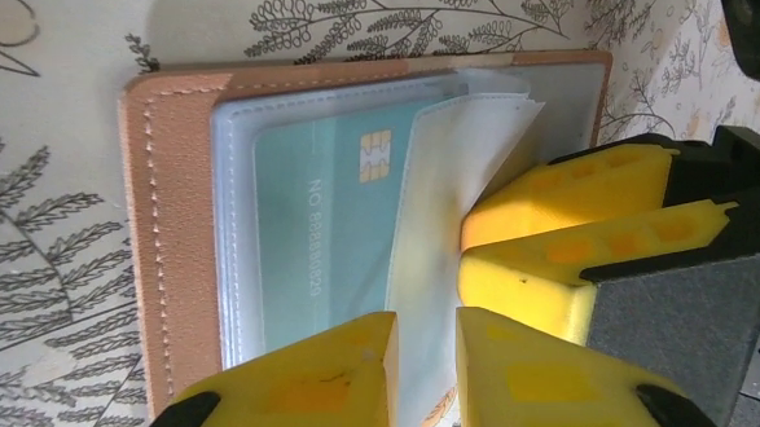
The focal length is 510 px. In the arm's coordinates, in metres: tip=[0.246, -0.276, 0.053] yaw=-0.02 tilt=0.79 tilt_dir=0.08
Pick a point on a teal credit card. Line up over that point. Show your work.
Teal credit card: at (329, 174)
Going straight down, the gripper lands at: (335, 270)
Error right in the picture ≈ 0.001 m
Error up in the picture ≈ 0.023 m
Picture right, in the arm's axes = (cos(yaw), sin(yaw)) = (cos(-0.02), sin(-0.02)) = (1.000, -0.020)
Picture up, in the arm's axes = (-sin(yaw), cos(yaw)) = (0.020, 1.000)
Move = error right × picture right + error up × picture up = 0.001 × (1.000, -0.020) + 0.023 × (0.020, 1.000) = (0.001, 0.023) m
Goal = tip + move = (0.246, -0.276) + (0.001, 0.023) = (0.247, -0.253) m
Length of the move = √(0.001² + 0.023²) = 0.023 m
Lined up before moving (within 0.02 m)? 0.023 ≥ 0.02, so no
